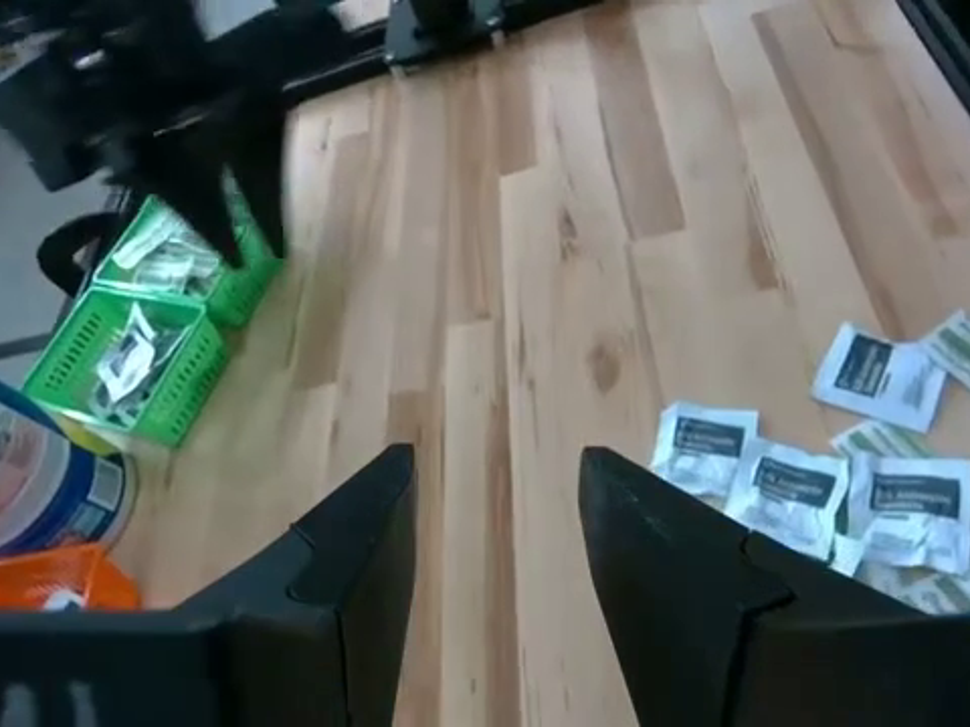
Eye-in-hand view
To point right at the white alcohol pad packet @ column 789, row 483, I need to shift 16.7cm right and 11.7cm down.
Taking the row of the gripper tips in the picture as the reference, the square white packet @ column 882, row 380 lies above it.
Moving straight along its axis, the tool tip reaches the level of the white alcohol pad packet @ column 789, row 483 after 20.4cm.
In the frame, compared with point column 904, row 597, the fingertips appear higher.
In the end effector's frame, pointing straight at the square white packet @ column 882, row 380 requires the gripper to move down.
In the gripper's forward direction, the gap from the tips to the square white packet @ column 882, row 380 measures 23.2cm.
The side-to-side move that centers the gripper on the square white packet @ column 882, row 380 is 22.3cm right.
